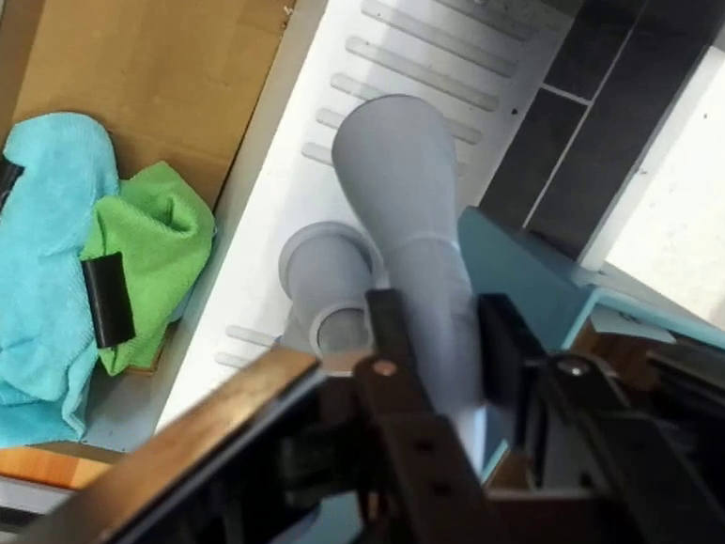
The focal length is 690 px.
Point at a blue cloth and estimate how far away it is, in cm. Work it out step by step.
Position in the image: (23, 379)
Opposite edges: (4, 447), (61, 113)
Size in the image = √((61 − 4)² + (447 − 113)²) = 339 px
True size ≈ 19.1 cm
Distance from the camera = focal length × true size ÷ size in the image = 690 × 19.1 ÷ 339 = 38.9 cm
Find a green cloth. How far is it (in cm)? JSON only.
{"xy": [153, 222], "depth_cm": 35.1}
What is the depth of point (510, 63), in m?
0.350
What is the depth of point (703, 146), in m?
1.095
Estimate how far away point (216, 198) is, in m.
0.456
